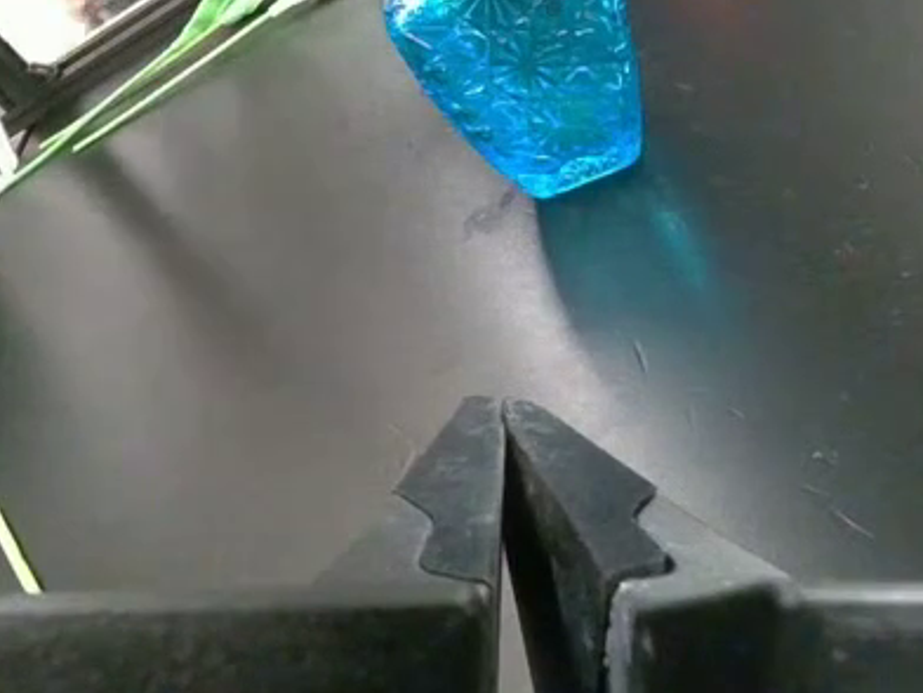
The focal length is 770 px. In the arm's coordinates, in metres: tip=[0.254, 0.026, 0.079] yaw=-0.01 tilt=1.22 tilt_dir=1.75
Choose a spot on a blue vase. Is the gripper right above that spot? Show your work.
Blue vase: pixel (505, 10)
Spot straight below the gripper: (673, 647)
Offset right in the picture ≈ 0.007 m, after correcting for the viewing angle (in raw pixels, the point is left of the landing spot)
Offset up in the picture ≈ 0.145 m
Picture right, in the arm's axes = (cos(yaw), sin(yaw)) = (cos(-0.01), sin(-0.01)) = (1.000, -0.010)
Picture up, in the arm's axes = (-sin(yaw), cos(yaw)) = (0.010, 1.000)
Move = offset right × picture right + offset up × picture up = 0.007 × (1.000, -0.010) + 0.145 × (0.010, 1.000) = (0.008, 0.145) m
New position = tip + move = (0.254, 0.026) + (0.008, 0.145) = (0.262, 0.171) m
Distance to move = √(0.008² + 0.145²) = 0.145 m
Lined up (within 0.02 m)? 0.145 ≥ 0.02, so no
